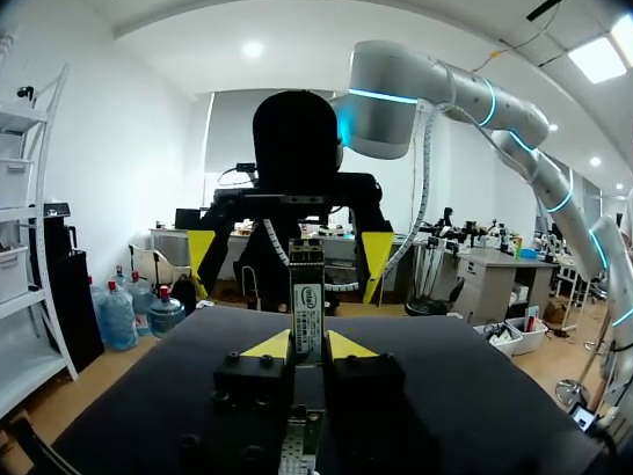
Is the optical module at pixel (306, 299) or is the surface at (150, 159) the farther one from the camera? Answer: surface at (150, 159)
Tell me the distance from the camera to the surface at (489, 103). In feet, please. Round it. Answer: 1
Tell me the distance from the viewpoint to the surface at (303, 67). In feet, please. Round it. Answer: 7
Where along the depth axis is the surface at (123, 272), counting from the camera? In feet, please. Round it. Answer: 6
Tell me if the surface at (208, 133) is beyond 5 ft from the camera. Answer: yep
